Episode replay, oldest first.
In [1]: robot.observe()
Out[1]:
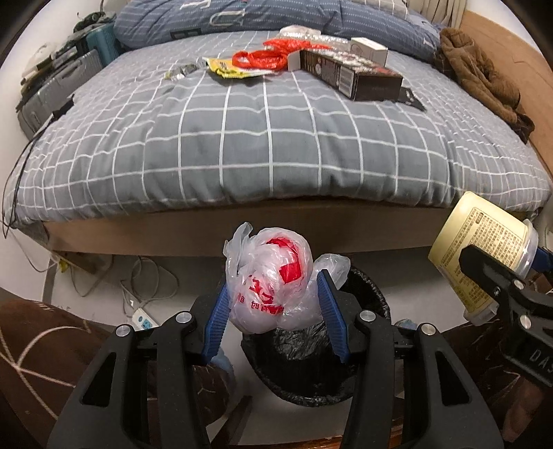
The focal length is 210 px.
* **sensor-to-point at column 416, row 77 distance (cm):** 38.6
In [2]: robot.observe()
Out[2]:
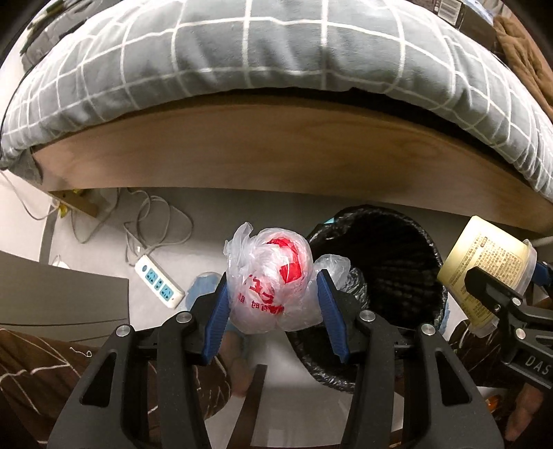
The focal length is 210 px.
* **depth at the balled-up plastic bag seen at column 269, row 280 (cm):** 9.4
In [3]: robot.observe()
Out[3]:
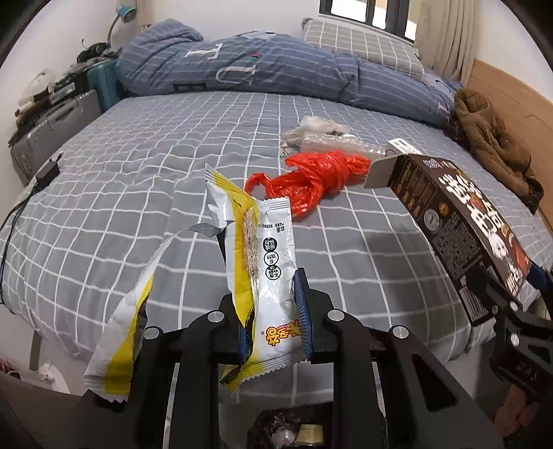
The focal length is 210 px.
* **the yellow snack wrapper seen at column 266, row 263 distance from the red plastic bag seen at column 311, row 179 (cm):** 16.8
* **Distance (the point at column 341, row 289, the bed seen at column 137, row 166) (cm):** 36.8
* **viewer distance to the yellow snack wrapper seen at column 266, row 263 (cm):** 12.3
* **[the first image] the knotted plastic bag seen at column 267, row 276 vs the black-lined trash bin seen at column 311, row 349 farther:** black-lined trash bin
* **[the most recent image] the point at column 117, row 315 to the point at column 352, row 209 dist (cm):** 27.8
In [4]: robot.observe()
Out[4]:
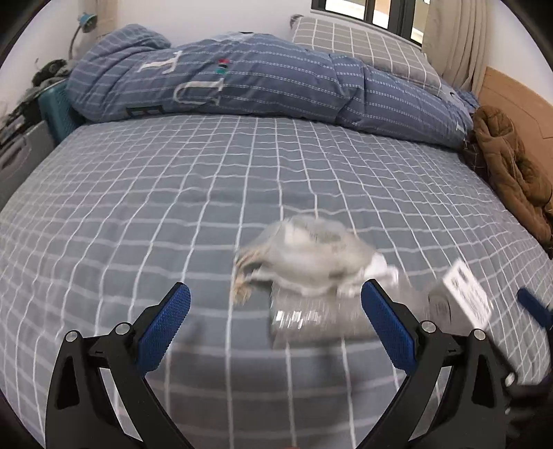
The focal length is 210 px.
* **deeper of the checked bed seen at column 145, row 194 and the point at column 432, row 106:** point at column 432, row 106
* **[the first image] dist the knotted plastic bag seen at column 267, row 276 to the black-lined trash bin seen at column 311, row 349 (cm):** 56.5
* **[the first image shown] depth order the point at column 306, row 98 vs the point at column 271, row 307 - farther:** point at column 306, row 98
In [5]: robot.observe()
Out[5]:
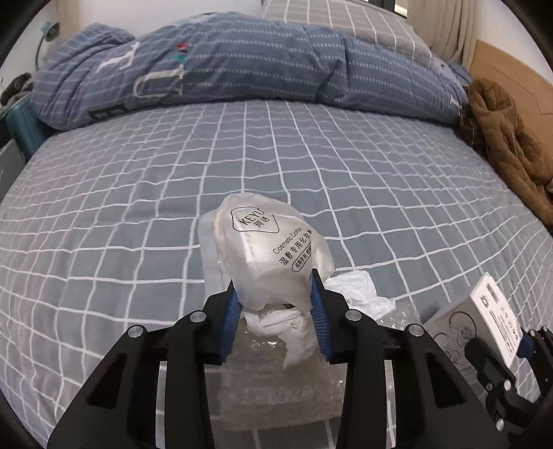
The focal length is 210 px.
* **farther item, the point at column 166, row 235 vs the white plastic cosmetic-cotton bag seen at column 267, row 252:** point at column 166, row 235
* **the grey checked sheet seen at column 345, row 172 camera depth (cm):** 28.4
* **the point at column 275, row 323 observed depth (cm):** 11.1
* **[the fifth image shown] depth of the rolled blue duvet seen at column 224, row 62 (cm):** 36.4
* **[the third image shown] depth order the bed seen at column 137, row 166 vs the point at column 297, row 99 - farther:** point at column 297, row 99
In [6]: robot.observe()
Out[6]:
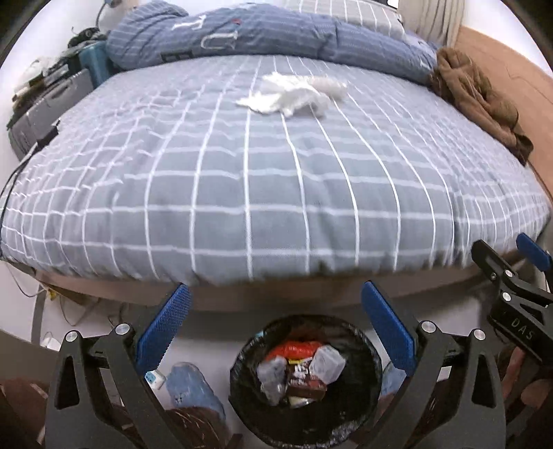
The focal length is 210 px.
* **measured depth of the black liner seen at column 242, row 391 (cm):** 29.9
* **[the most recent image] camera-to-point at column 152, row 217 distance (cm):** 17.0
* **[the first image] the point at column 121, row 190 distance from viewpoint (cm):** 20.6
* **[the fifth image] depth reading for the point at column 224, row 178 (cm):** 25.6
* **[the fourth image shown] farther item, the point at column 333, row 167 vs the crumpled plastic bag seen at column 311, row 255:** point at column 333, row 167
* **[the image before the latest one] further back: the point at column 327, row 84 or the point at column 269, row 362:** point at column 327, row 84
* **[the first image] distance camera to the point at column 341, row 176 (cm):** 20.8
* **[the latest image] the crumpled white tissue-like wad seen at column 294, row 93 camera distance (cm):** 25.8
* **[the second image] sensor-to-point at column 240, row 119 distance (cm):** 17.6
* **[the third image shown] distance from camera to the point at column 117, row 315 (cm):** 5.6
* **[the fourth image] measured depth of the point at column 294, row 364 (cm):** 14.9
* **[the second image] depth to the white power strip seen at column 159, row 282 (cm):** 50.0
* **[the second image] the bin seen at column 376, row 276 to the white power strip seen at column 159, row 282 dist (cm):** 55.4
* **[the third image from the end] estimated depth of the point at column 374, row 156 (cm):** 46.2
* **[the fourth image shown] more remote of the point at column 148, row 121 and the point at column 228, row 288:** point at column 148, row 121
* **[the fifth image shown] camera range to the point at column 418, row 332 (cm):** 6.1
